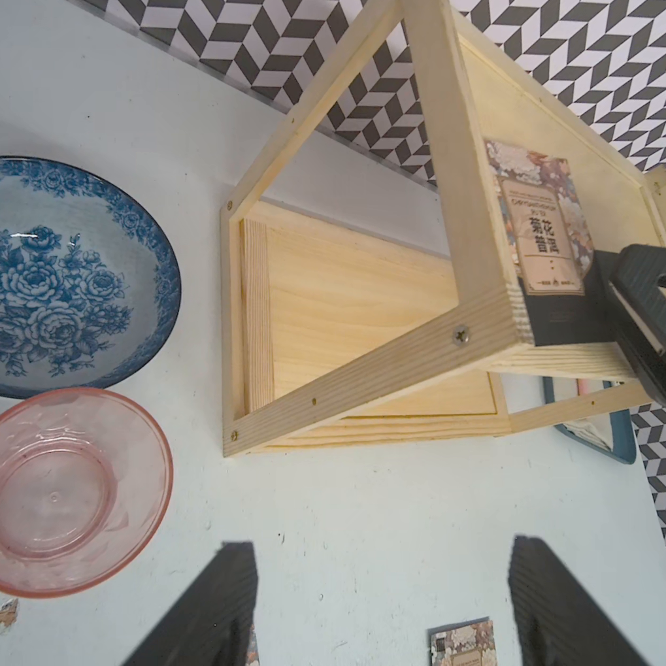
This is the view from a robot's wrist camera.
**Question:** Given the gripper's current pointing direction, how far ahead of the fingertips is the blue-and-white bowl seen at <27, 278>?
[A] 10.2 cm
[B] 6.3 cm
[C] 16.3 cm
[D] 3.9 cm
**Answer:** [C] 16.3 cm

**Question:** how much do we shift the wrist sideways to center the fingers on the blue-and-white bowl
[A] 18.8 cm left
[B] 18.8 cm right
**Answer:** [A] 18.8 cm left

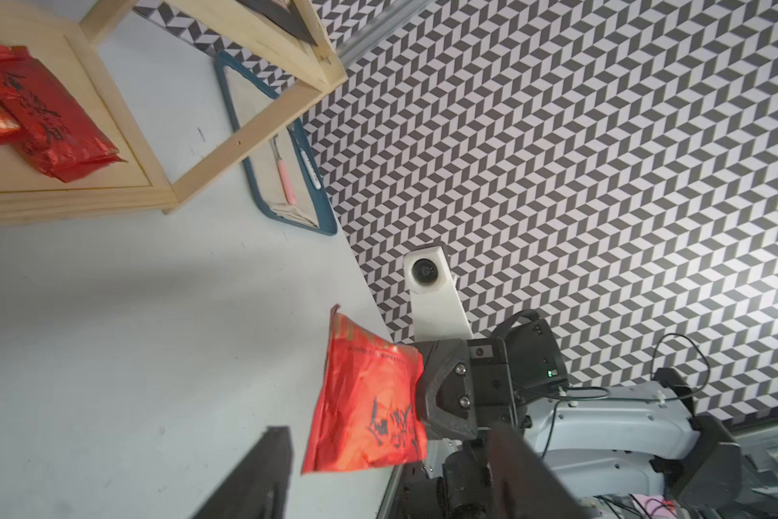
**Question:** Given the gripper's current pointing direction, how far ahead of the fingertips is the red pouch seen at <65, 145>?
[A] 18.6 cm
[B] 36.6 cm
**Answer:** [A] 18.6 cm

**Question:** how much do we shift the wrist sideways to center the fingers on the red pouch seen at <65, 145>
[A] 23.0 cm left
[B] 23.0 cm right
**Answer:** [A] 23.0 cm left

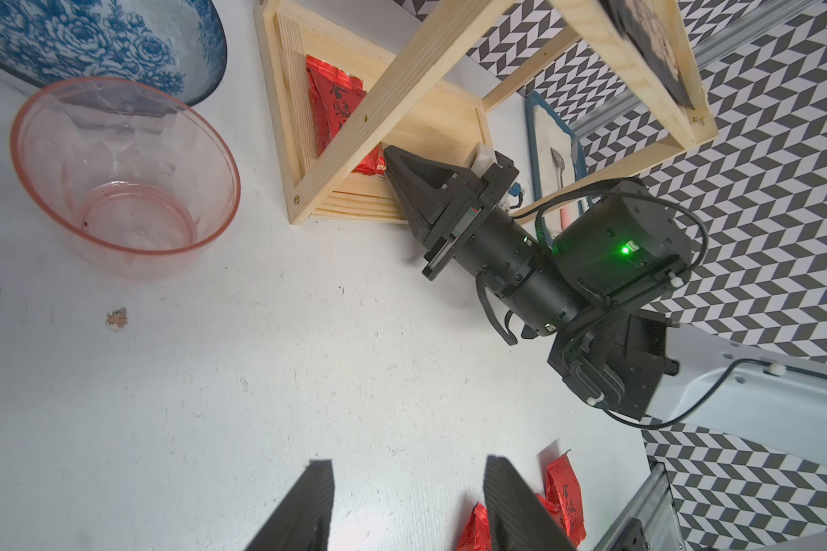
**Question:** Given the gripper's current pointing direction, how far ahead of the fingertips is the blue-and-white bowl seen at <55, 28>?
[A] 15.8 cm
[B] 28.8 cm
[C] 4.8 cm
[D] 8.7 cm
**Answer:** [A] 15.8 cm

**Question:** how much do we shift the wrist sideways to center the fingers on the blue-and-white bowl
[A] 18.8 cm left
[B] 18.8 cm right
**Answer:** [A] 18.8 cm left

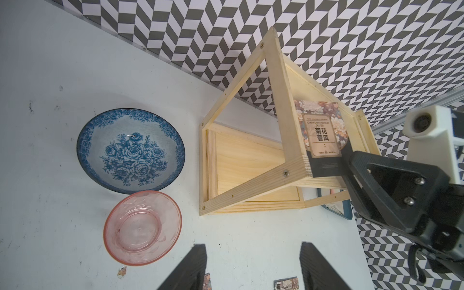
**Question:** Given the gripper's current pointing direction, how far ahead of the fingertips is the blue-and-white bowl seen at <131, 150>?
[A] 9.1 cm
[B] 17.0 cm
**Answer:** [B] 17.0 cm

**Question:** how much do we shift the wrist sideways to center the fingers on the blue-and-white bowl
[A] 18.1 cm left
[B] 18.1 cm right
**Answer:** [A] 18.1 cm left

